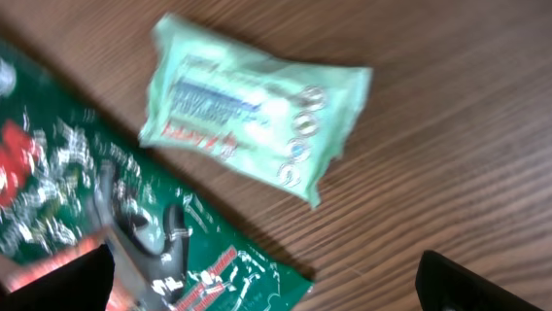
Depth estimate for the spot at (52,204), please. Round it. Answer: 21 cm or so.
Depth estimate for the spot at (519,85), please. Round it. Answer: 19 cm or so.
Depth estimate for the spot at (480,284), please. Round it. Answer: 7 cm or so.
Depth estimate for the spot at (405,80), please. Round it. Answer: 19 cm or so.
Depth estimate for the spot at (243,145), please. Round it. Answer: 18 cm or so.
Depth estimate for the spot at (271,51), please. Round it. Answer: 20 cm or so.
